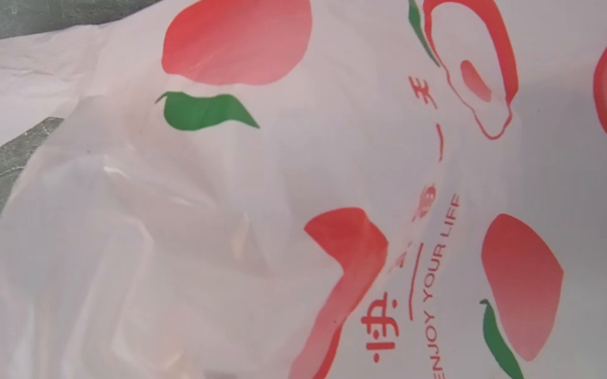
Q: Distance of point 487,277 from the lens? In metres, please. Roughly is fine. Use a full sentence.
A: The z-distance from the camera to point 487,277 is 0.24 meters.
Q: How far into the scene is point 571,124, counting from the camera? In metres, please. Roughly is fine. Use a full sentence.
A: The z-distance from the camera to point 571,124 is 0.25 meters.
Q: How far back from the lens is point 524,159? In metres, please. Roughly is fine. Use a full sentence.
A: In camera coordinates, point 524,159 has a depth of 0.25 meters.
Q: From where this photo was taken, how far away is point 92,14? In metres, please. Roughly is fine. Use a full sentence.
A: The distance from the camera to point 92,14 is 0.25 meters.
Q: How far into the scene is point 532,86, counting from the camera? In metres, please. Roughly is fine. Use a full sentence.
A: The distance between the lens and point 532,86 is 0.26 meters.
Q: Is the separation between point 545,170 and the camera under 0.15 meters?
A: no
